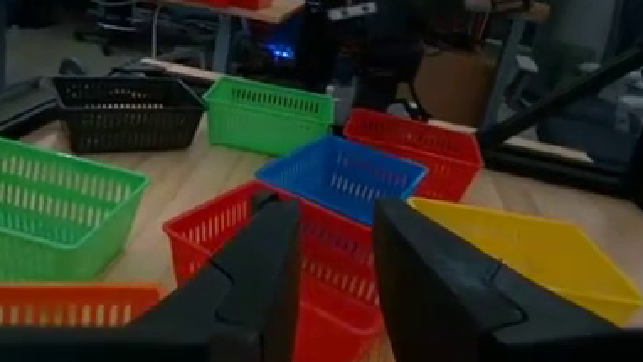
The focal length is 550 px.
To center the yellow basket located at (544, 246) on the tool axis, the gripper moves 0.208 metres to the right and 0.201 metres down.
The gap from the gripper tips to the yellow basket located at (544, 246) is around 0.430 metres.
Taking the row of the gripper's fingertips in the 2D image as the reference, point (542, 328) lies below it.
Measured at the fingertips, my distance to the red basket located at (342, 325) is 0.221 metres.
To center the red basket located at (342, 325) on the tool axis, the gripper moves 0.017 metres to the right and 0.154 metres down.
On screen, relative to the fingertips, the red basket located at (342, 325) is lower.
